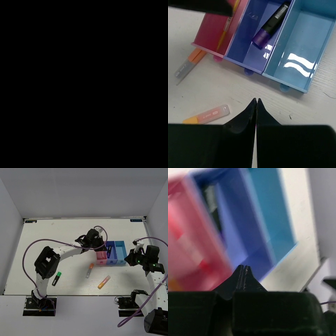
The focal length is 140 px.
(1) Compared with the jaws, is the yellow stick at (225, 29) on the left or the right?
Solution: Going by the photo, left.
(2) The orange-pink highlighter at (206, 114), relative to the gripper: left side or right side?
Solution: Left, that's it.
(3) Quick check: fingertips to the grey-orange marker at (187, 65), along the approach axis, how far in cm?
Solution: 16.1 cm in the pointing direction.
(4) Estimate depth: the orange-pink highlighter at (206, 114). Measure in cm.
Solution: Somewhere near 30.3 cm.
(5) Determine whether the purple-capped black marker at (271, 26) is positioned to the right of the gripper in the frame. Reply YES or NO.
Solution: YES
